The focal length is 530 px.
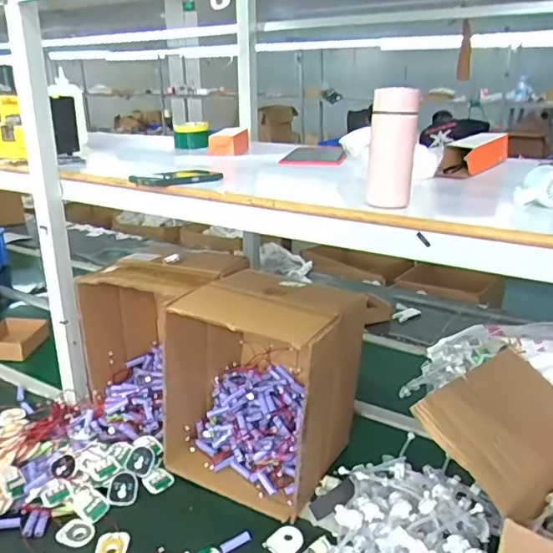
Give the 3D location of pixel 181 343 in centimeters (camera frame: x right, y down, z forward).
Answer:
(-18.8, 13.3, 105.4)

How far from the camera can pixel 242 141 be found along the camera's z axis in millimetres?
1625

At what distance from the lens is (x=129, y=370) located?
4.509 ft

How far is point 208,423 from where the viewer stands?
1149 millimetres

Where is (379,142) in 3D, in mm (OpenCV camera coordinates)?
(149, -193, 765)

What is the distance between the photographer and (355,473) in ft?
3.314

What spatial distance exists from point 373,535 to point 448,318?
1226 millimetres

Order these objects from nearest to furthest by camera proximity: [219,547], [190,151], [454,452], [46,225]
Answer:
1. [454,452]
2. [219,547]
3. [46,225]
4. [190,151]

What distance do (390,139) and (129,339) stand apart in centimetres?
90.6

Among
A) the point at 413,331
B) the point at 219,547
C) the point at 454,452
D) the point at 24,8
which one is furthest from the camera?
the point at 413,331

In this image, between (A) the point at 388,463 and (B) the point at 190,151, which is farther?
(B) the point at 190,151

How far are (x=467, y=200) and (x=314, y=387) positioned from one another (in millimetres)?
769

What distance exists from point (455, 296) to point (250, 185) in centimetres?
162.4

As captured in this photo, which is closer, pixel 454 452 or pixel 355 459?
pixel 454 452

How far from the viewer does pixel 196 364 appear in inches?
43.99

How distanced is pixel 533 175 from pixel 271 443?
0.684 meters

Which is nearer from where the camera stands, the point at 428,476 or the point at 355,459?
the point at 428,476

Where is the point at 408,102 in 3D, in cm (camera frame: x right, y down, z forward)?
(18.6, -24.6, 74.9)

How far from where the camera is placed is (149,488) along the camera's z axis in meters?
1.024

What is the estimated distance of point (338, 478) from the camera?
103.9 cm

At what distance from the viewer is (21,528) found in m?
0.933

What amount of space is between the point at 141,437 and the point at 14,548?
1.020ft

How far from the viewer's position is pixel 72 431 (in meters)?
1.156
